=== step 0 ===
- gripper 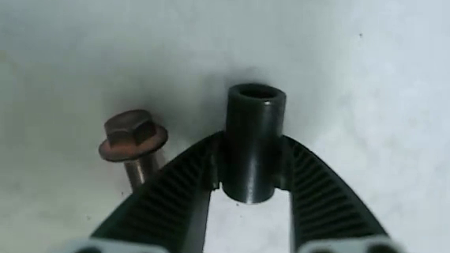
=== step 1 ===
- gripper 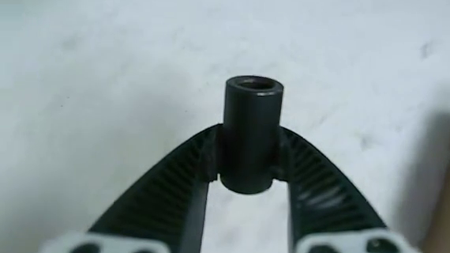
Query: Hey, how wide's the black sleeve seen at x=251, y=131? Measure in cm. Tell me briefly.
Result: Close to 2.0 centimetres.
